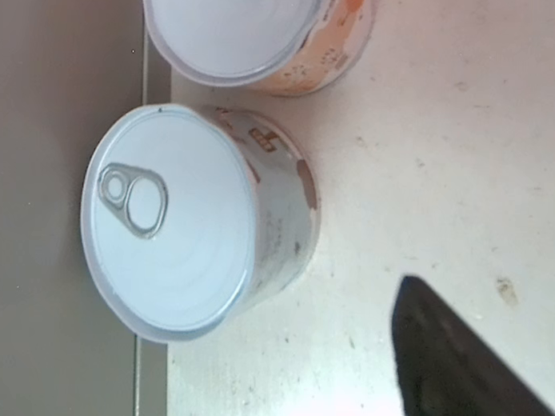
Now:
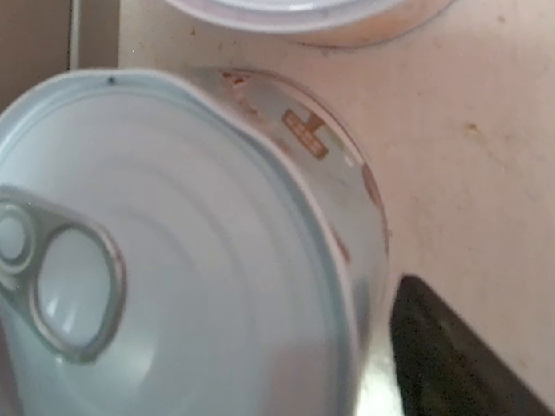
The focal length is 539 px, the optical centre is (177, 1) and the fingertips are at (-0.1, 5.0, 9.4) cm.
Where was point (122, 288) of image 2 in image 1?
[166, 202]
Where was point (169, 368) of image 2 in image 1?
[186, 236]
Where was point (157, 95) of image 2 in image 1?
[181, 116]
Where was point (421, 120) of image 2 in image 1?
[334, 136]
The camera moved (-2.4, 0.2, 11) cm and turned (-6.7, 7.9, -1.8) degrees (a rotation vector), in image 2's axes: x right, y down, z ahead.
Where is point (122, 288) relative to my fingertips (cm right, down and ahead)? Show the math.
In image 1: (166, 202)
Lens distortion: small
Corrected for the turn = (166, 202) rotated by (6.7, -7.9, 1.8) degrees = (87, 133)
Parallax in y = 133 - 288 = -155 px
Pixels from centre = 133 - 1 = 132 px
Depth = (focal length · move down - pixels from centre · move ahead) / parallax = (539 · 0.2 - 132 · 11) / (-155) = (107.8 - 1452) / (-155) = -1344.2 / (-155) = 8.7 cm
Right of the camera ≈ -0.9 cm
Down from the camera ≈ 4.3 cm
Offset = (right, down, depth) - fingertips = (-0.9, 4.3, 8.7) - (-0.1, 5.0, 9.4) = (-0.8, -0.7, -0.7) cm
Is that point where the fingertips would close? yes
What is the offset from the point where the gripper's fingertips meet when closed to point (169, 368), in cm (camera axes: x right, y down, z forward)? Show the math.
In image 1: (186, 236)
Lens distortion: small
Corrected for the turn = (186, 236) rotated by (6.7, -7.9, 1.8) degrees = (106, 165)
Parallax in y = 165 - 368 = -203 px
Pixels from centre = 165 - 1 = 164 px
Depth = (focal length · move down - pixels from centre · move ahead) / parallax = (539 · 0.2 - 164 · 11) / (-203) = (107.8 - 1804) / (-203) = -1696.2 / (-203) = 8.4 cm
Right of the camera ≈ -0.1 cm
Down from the camera ≈ 5.3 cm
Offset = (right, down, depth) - fingertips = (-0.1, 5.3, 8.4) - (-0.1, 5.0, 9.4) = (0.0, 0.3, -1.0) cm
Is that point where the fingertips would close? yes
